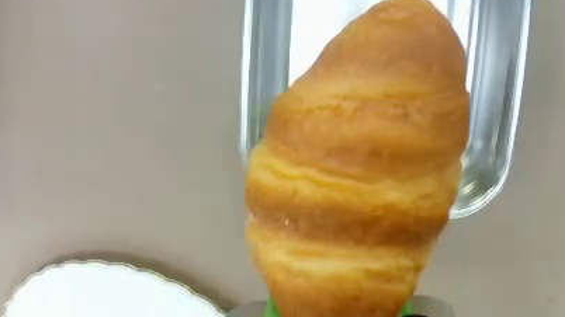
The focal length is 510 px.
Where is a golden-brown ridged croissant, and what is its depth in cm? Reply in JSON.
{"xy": [357, 170], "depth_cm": 10.7}
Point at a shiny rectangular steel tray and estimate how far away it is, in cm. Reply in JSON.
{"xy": [498, 0], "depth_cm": 24.0}
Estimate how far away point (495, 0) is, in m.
0.243
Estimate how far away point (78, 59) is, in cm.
28.4
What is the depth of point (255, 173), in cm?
11.9
